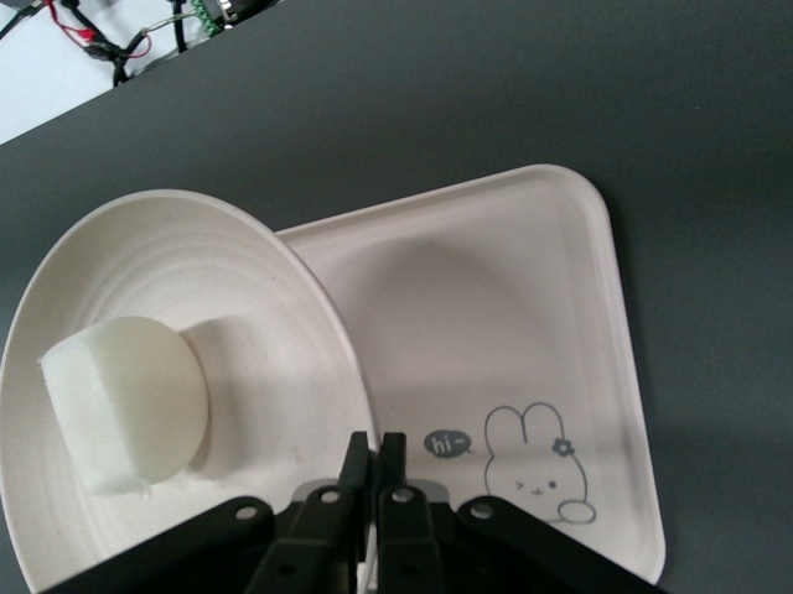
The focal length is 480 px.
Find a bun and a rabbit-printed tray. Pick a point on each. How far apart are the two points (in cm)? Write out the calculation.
Bun: at (125, 402), depth: about 17.1 cm
Rabbit-printed tray: at (521, 322), depth: about 25.4 cm
Offset across the image: about 16.5 cm
Depth offset = 25.4 - 17.1 = 8.3 cm
Distance = sqrt(offset across the image^2 + depth offset^2) = sqrt(16.5^2 + 8.3^2) = 18.5 cm
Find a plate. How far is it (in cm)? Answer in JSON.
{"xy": [248, 309], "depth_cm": 20.4}
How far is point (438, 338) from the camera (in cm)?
27.2
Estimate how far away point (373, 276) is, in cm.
28.7
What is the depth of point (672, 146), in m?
0.229
